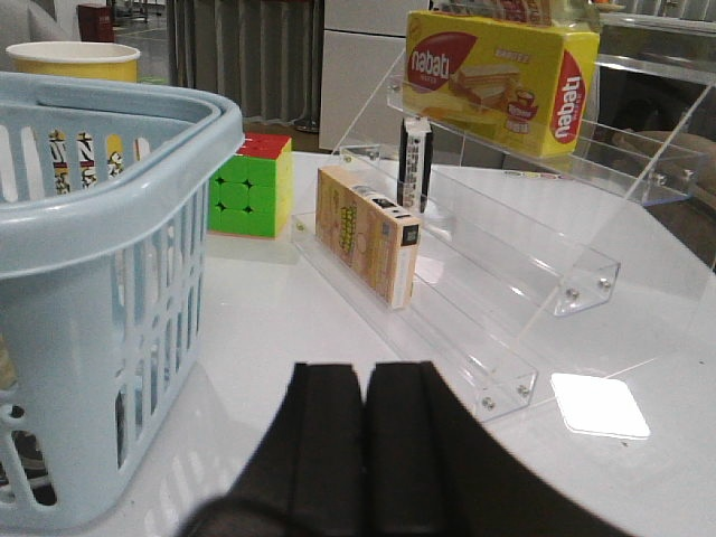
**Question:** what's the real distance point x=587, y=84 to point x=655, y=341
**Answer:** 9.0 inches

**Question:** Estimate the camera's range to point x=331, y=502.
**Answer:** 2.9 inches

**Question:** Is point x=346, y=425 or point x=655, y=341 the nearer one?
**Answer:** Point x=346, y=425

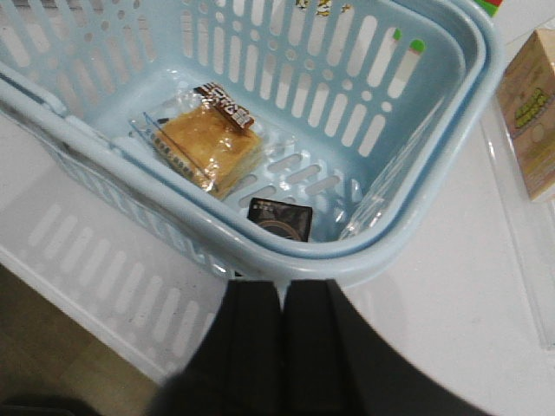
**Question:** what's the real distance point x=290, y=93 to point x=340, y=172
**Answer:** 3.6 inches

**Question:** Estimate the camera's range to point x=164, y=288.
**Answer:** 14.0 inches

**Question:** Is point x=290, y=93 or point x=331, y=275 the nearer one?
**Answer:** Point x=331, y=275

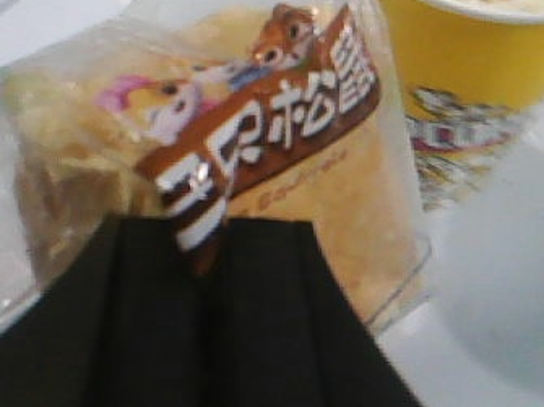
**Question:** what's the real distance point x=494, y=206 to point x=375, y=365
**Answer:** 14.5 inches

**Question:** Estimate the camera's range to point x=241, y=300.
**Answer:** 3.7 inches

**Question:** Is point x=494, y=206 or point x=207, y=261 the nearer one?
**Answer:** Point x=207, y=261

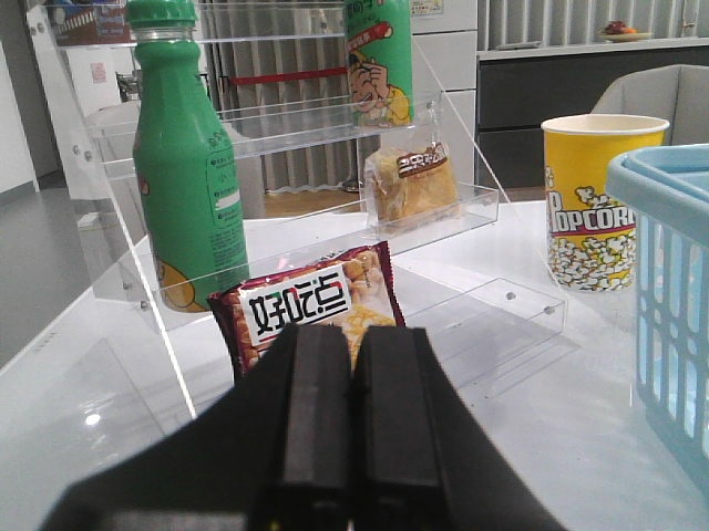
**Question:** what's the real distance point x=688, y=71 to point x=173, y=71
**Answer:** 66.7 inches

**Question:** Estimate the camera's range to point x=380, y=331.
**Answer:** 4.4 inches

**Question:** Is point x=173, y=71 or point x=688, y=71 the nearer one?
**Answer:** Point x=173, y=71

